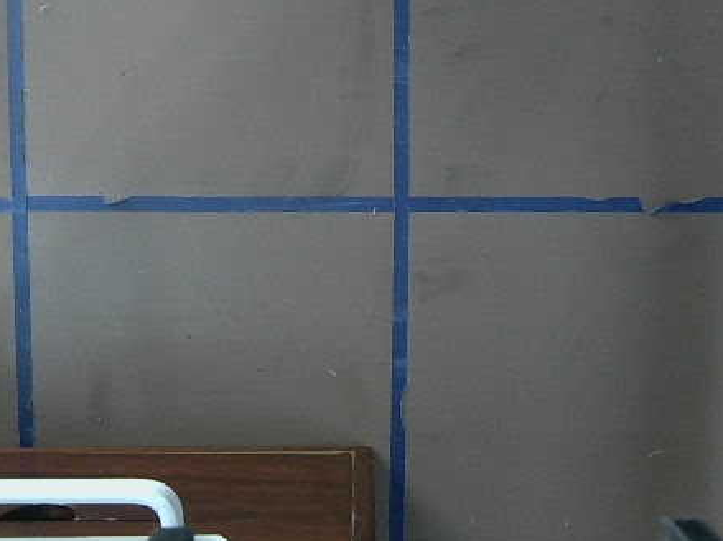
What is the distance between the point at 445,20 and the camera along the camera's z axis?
47.5 cm

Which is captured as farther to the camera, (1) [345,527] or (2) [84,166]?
(2) [84,166]

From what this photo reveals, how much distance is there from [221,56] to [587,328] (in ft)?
0.952

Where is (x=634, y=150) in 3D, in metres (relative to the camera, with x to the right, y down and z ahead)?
(0.173, -0.076, 0.483)

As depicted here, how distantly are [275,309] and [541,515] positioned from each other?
0.222m

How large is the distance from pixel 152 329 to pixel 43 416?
3.68 inches

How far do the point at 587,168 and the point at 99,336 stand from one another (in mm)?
331

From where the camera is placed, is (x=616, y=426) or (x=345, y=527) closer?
(x=345, y=527)

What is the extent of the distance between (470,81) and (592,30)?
0.082 meters

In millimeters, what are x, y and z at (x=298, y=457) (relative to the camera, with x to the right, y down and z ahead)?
(-39, 118, 481)

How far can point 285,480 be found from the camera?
1.451ft

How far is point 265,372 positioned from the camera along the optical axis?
0.499 m

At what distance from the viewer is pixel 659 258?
0.490 meters

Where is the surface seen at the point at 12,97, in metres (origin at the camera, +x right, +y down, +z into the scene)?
(-0.220, -0.109, 0.482)

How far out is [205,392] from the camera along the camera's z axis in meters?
0.500

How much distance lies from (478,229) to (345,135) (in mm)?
104

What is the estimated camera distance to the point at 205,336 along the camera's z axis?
0.497 metres

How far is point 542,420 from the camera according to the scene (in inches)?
19.73

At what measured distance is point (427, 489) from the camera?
1.660ft

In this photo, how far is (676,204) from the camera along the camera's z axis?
48.6 centimetres

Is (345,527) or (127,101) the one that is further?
(127,101)
